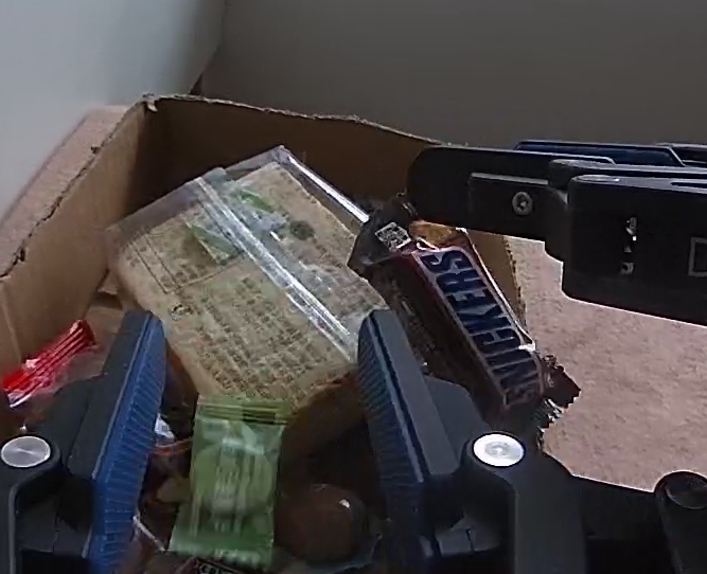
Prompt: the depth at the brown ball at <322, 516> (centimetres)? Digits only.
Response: 19.9

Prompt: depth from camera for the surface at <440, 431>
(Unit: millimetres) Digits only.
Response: 91

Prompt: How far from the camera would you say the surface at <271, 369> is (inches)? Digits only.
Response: 7.6

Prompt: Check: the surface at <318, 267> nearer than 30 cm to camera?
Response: Yes.

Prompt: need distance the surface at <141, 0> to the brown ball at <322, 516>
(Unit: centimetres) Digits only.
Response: 41.9

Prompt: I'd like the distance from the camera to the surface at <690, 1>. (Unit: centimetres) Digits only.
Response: 73.5

